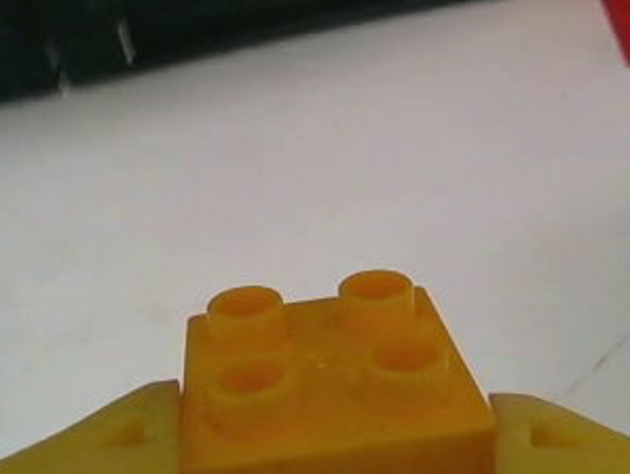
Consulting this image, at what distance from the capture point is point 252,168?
0.22 meters

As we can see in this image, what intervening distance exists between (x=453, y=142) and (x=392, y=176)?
20mm

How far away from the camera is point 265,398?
0.08m

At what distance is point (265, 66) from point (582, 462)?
0.16 meters

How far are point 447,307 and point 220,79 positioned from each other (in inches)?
3.42

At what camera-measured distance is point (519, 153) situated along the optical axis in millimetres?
229

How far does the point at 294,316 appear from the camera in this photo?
3.78 inches

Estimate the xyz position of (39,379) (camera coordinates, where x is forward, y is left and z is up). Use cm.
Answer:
(21.8, 7.0, -3.6)

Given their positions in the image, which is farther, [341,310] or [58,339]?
[58,339]

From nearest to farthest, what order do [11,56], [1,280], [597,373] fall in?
[11,56] < [1,280] < [597,373]

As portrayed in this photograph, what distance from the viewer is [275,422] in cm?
8.0

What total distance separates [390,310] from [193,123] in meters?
0.14

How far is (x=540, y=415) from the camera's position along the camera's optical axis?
0.09 metres

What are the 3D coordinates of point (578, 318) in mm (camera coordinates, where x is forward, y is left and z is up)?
(236, -74, -22)

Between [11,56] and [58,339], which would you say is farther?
[58,339]

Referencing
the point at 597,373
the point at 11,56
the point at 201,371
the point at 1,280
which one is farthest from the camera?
the point at 597,373

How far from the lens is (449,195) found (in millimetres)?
228

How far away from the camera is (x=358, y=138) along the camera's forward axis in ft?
0.73

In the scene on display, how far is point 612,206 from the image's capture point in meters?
0.23

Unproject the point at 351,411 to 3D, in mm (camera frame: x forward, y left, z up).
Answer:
(81, -4, -16)

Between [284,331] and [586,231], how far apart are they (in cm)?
16.3

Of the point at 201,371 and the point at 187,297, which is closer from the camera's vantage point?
the point at 201,371

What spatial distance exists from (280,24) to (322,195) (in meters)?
0.05
